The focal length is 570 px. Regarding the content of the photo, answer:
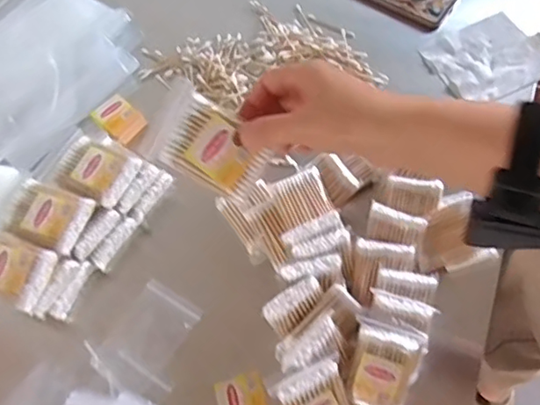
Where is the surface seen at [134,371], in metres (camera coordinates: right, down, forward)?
(-0.126, 0.161, 0.575)

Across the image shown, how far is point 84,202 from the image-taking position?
0.590m

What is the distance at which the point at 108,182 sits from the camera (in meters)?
0.599

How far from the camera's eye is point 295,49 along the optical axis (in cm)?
70.7

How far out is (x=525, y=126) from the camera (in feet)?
1.067

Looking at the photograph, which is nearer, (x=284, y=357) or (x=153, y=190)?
(x=284, y=357)

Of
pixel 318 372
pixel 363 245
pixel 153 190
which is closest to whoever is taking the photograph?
pixel 318 372

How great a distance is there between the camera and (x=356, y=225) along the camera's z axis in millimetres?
673

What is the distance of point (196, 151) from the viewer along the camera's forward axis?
430 mm

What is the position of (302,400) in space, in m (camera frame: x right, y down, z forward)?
(0.029, 0.166, 0.487)

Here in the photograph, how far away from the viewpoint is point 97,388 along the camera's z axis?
22.47 inches

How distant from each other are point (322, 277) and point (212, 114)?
0.191 meters

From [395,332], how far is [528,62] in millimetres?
405

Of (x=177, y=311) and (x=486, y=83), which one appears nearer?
(x=177, y=311)

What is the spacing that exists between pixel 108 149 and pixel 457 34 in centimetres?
45.1

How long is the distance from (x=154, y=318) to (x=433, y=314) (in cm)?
27.6

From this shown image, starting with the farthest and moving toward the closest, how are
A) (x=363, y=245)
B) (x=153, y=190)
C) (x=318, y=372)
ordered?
(x=153, y=190)
(x=363, y=245)
(x=318, y=372)

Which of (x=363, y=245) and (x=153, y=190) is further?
(x=153, y=190)

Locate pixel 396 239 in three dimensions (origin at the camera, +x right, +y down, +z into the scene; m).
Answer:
(0.127, 0.037, 0.561)

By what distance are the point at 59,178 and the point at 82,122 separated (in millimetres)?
114

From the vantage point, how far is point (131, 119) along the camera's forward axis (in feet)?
2.269

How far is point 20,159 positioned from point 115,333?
0.236 metres

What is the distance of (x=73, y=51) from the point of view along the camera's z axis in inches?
28.97
